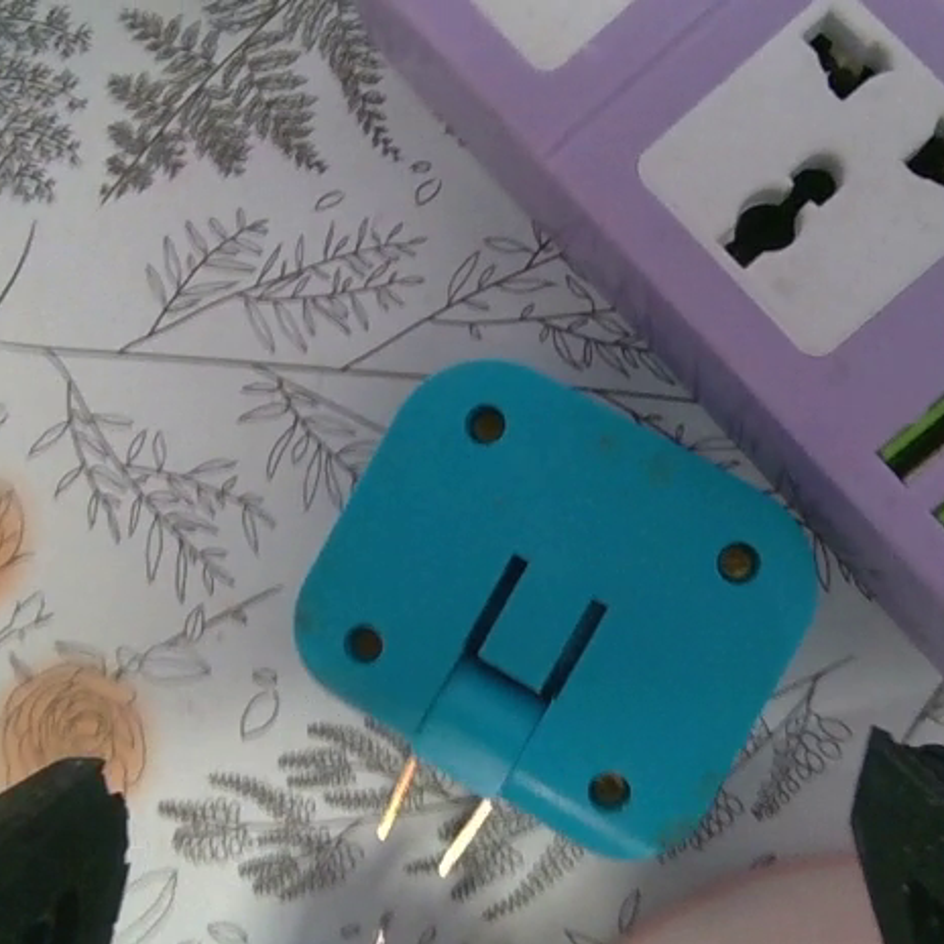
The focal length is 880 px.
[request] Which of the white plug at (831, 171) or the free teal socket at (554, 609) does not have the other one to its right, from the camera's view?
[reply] The white plug.
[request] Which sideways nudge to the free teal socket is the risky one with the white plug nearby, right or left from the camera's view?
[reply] Right.
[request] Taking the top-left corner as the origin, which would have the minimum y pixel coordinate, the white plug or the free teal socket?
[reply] The white plug.
